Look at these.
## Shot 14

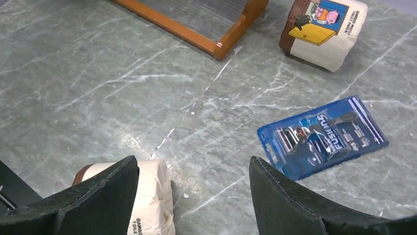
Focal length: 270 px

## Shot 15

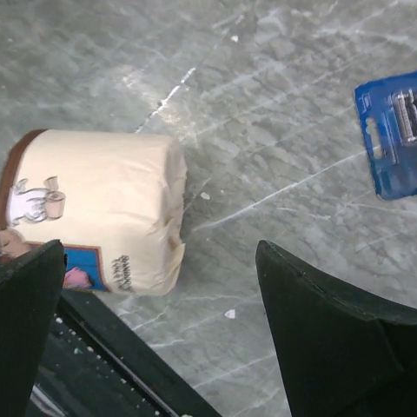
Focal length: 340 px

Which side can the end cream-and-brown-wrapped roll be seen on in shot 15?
left
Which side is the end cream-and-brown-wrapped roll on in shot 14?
right
